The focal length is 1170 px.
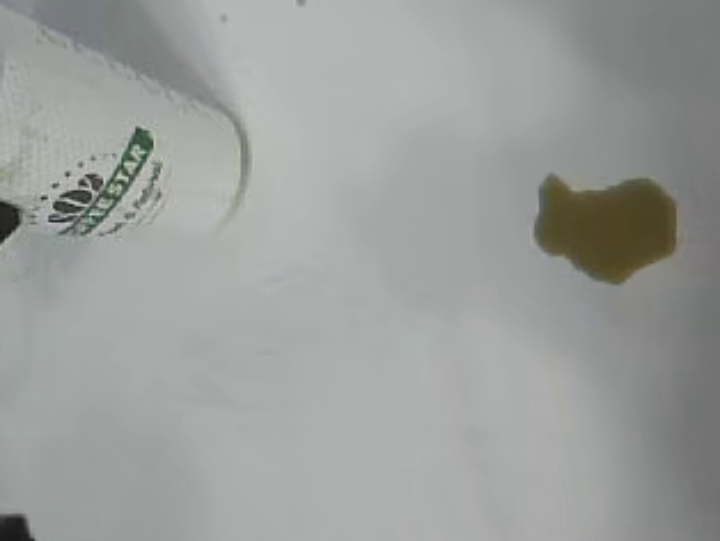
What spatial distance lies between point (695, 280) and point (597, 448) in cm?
6.2

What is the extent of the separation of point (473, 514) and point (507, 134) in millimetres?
127

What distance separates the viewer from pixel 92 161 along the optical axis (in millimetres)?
382

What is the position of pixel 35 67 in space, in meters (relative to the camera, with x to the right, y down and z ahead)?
(-0.097, -0.061, 0.359)

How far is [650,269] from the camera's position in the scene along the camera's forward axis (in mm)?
346

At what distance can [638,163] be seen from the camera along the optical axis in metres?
0.348

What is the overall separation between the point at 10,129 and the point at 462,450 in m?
0.176

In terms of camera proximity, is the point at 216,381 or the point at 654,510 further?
the point at 216,381

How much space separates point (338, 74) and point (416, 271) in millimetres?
81

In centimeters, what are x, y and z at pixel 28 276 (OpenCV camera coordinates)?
(-15.8, 0.3, 57.0)

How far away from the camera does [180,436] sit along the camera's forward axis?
495mm

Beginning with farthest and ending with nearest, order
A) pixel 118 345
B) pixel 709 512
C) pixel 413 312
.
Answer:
pixel 118 345 > pixel 413 312 > pixel 709 512

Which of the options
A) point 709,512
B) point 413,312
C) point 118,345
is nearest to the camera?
point 709,512

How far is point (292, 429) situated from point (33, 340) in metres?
0.178

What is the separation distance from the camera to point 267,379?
0.459m

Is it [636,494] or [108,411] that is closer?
[636,494]

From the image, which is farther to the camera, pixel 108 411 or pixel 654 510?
pixel 108 411

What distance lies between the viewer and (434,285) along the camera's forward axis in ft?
1.319

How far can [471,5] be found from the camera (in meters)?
0.390

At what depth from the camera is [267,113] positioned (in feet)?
1.500

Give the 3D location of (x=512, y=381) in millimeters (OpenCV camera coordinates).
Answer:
(50, 36, 380)

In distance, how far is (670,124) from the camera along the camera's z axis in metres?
0.341

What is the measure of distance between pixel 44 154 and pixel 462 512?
0.178 meters
